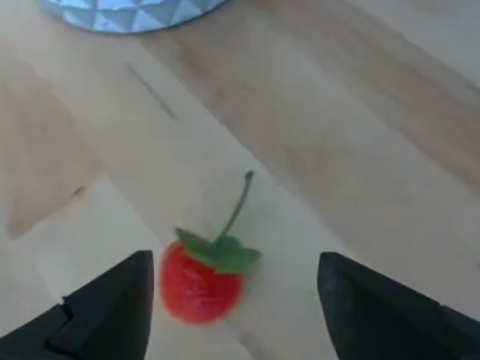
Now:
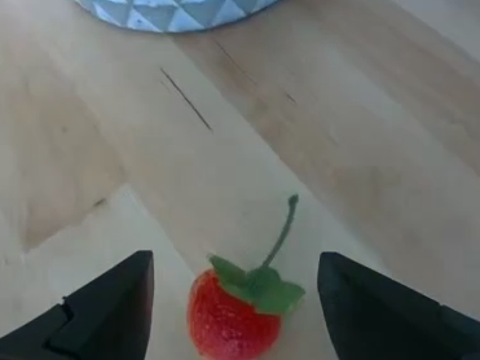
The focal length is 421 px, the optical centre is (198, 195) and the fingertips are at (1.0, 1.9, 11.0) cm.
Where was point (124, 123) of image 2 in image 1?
[97, 118]
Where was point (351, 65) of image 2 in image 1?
[299, 53]
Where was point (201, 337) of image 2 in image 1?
[170, 300]
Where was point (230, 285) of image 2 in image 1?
[195, 252]
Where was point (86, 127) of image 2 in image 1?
[62, 124]
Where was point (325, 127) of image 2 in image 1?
[276, 110]
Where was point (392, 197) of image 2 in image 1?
[336, 167]
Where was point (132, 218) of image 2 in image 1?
[108, 203]
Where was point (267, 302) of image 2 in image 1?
[226, 263]
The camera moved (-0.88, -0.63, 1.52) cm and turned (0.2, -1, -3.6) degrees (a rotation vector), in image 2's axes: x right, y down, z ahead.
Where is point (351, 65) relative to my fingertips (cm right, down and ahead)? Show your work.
Match in image 1: (299, 53)
Lens distortion: small
With the camera's turn undone = (299, 53) rotated by (-0.2, 1, 3.6) degrees = (315, 61)
Parallax in x = 315 - 351 = -36 px
Pixels from centre = 315 - 198 = 117 px
Depth = (focal length × move right - pixels from centre × move ahead) / parallax = (421 × (-0.88) - 117 × 1.52) / (-36) = (-370.48 - 177.84) / (-36) = -548.32 / (-36) = 15.2 cm
Right of the camera = (x - centre x) × depth / focal length = (351 - 198) × 15.2 / 421 = 5.5 cm
Down from the camera = (y - centre y) × depth / focal length = (65 - 195) × 15.2 / 421 = -4.7 cm
Offset = (right, down, depth) - fingertips = (5.5, -4.7, 15.2) - (1.0, 1.9, 11.0) = (4.5, -6.6, 4.2) cm
Between the fingers? no
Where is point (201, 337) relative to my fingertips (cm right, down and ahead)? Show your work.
Match in image 1: (170, 300)
Lens distortion: small
With the camera's turn undone = (170, 300) rotated by (-0.2, 1, 3.6) degrees = (171, 300)
Parallax in y = 300 - 337 = -37 px
Pixels from centre = 300 - 195 = 105 px
Depth = (focal length × move down - pixels from centre × move ahead) / parallax = (421 × (-0.63) - 105 × 1.52) / (-37) = (-265.23 - 159.6) / (-37) = -424.83 / (-37) = 11.5 cm
Right of the camera = (x - centre x) × depth / focal length = (201 - 198) × 11.5 / 421 = 0.1 cm
Down from the camera = (y - centre y) × depth / focal length = (337 - 195) × 11.5 / 421 = 3.9 cm
Offset = (right, down, depth) - fingertips = (0.1, 3.9, 11.5) - (1.0, 1.9, 11.0) = (-0.9, 2.0, 0.5) cm
Between the fingers? no
